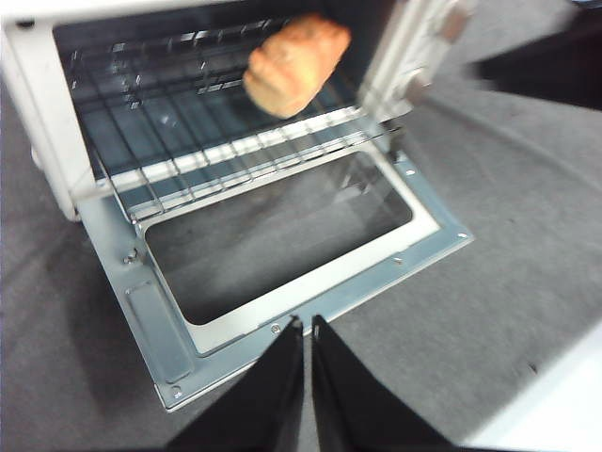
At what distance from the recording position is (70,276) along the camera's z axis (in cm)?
32.9

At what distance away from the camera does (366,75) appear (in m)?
0.39

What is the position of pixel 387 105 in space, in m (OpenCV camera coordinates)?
(0.083, -0.128, 0.452)

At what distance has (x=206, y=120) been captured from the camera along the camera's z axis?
1.231ft

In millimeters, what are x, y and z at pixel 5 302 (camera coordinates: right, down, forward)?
(-218, 55, 309)

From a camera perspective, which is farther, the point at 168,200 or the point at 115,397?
the point at 168,200

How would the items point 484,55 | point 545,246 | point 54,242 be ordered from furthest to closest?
point 484,55 > point 545,246 > point 54,242

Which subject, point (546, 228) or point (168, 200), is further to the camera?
point (546, 228)

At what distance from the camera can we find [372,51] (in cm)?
36.7

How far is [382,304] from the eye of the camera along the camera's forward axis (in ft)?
1.26

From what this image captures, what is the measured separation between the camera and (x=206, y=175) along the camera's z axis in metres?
0.36

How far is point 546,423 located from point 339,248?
0.755ft

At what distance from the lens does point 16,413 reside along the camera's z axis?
10.85 inches

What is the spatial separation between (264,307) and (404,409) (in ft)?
0.80

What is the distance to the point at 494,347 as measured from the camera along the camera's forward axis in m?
0.39

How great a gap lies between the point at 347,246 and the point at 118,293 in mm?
203

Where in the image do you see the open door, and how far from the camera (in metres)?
(311, 282), 0.332 metres
